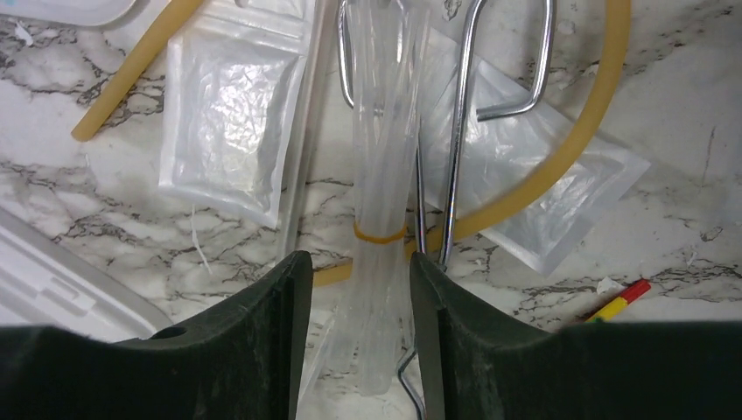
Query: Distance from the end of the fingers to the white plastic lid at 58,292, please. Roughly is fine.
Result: 173 millimeters
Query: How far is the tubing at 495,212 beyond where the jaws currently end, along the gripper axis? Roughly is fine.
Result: 19 millimeters
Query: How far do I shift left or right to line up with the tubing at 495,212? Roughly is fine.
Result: right by 55 millimeters
